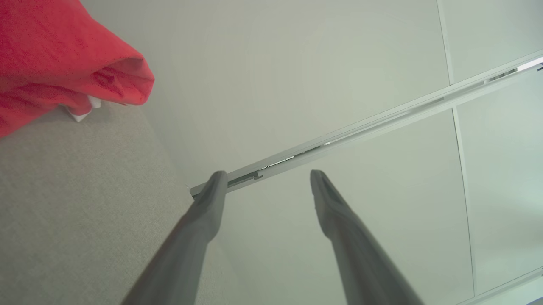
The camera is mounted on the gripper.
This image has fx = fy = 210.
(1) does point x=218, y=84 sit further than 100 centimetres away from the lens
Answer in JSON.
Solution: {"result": false}
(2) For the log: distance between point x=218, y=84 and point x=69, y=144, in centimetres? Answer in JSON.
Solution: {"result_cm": 49.8}
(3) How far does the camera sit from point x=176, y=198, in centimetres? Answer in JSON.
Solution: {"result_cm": 38.0}
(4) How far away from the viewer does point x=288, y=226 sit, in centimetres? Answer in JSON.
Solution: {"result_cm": 81.4}
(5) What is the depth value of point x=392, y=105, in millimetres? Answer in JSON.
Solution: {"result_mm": 704}
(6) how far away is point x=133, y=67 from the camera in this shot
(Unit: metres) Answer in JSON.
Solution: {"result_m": 0.213}
